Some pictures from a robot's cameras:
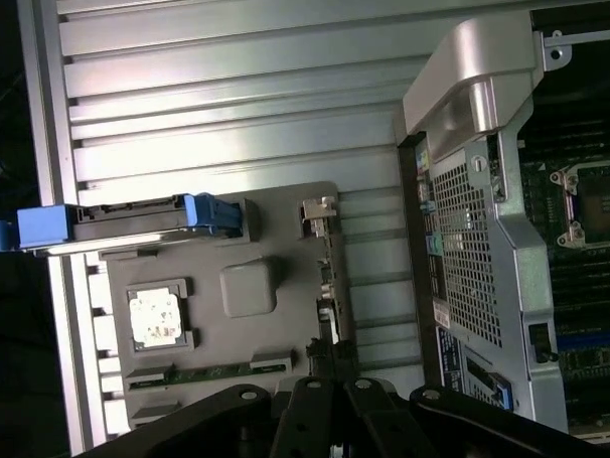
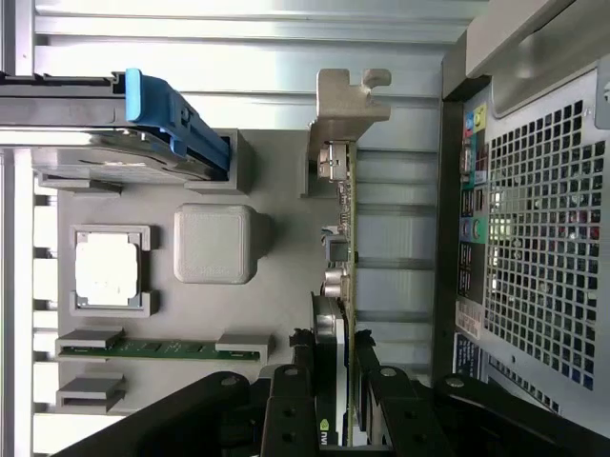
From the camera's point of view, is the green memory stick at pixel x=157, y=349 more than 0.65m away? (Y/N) N
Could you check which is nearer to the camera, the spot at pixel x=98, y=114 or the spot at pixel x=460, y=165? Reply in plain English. Of the spot at pixel x=98, y=114 and the spot at pixel x=460, y=165, the one in front from the camera's view is the spot at pixel x=98, y=114.
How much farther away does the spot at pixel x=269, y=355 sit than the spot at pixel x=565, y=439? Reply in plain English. How much farther the spot at pixel x=269, y=355 is than the spot at pixel x=565, y=439 from the camera: 0.202m.
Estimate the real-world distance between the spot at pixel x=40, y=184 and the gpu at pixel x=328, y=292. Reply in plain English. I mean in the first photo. The real-world distance between the spot at pixel x=40, y=184 and the gpu at pixel x=328, y=292 is approximately 0.296m.
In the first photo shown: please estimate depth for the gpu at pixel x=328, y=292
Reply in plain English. From the lens, the gpu at pixel x=328, y=292 is about 0.294m away.
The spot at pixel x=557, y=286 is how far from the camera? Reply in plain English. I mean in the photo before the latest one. The spot at pixel x=557, y=286 lies at roughly 0.341m from the camera.
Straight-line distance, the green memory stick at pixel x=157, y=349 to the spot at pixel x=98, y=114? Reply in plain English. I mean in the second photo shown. The straight-line distance between the green memory stick at pixel x=157, y=349 and the spot at pixel x=98, y=114 is 0.188m.
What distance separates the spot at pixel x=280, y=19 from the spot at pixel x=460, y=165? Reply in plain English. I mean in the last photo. The spot at pixel x=280, y=19 and the spot at pixel x=460, y=165 sit about 0.168m from each other.
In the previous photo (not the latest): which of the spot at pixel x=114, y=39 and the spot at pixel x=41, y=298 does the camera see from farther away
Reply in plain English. In terms of distance to the camera, between the spot at pixel x=114, y=39 and the spot at pixel x=41, y=298 the larger belongs to the spot at pixel x=41, y=298.
